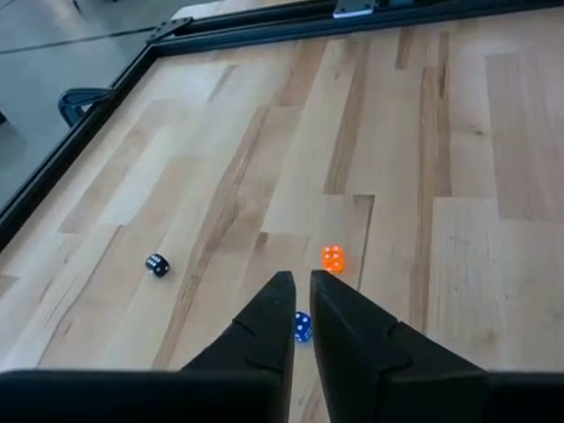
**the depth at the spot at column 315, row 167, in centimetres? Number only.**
36.8

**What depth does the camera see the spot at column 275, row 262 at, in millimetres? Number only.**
308

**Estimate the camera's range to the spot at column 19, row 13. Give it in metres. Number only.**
4.629

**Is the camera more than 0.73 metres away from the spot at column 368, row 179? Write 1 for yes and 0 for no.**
0

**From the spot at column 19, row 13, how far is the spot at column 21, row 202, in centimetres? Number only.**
558.2

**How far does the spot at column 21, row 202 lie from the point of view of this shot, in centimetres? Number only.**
42.6

